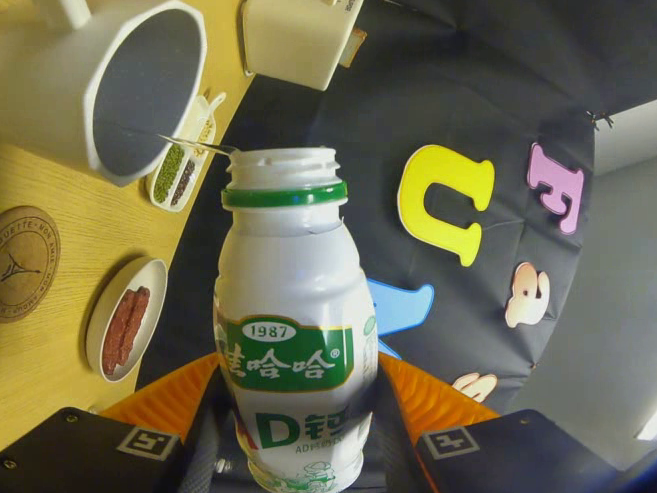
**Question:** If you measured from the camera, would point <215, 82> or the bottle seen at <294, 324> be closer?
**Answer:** The bottle seen at <294, 324>.

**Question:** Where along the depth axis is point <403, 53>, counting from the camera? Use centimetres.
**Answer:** 87.9 cm.

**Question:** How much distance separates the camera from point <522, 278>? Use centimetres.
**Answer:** 98.4 cm.

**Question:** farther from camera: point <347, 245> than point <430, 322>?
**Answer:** No.

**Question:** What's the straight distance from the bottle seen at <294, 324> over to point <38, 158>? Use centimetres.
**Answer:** 22.2 cm.

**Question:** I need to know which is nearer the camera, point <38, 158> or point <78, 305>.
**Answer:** Point <38, 158>.

